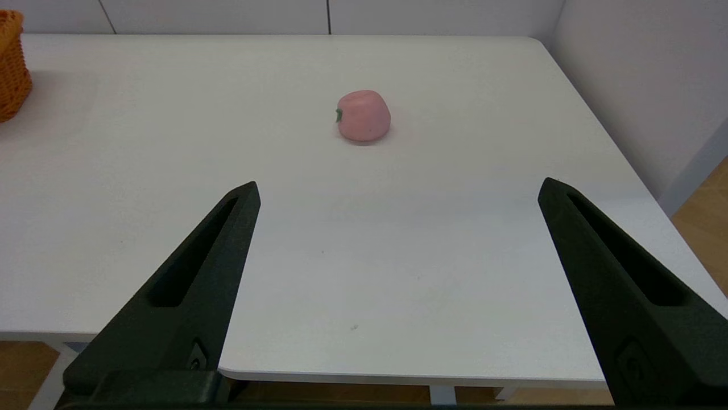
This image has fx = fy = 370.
depth of the peach seen at [364, 115]
Give it in metres. 0.400
Before I do anything, I need to know how wide the peach seen at [364, 115] is. Give it in metres. 0.060
